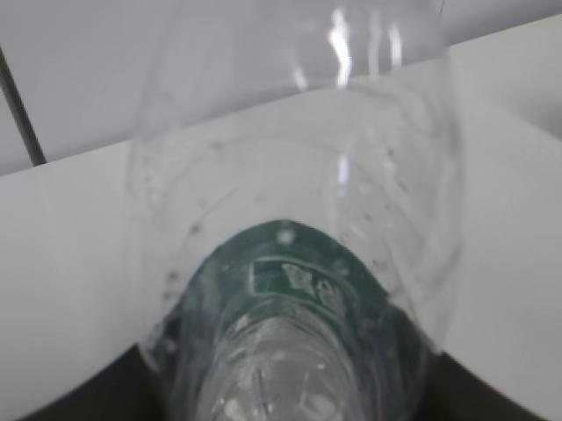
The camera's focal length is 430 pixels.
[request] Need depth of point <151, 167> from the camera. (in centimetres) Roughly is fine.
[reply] About 29 cm
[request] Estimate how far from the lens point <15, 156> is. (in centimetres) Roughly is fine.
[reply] About 28 cm
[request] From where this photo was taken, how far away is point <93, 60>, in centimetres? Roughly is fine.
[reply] About 27 cm
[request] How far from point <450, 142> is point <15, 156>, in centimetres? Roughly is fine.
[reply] About 30 cm
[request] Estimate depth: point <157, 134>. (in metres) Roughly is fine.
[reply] About 0.31 m
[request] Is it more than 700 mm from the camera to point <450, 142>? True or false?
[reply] False
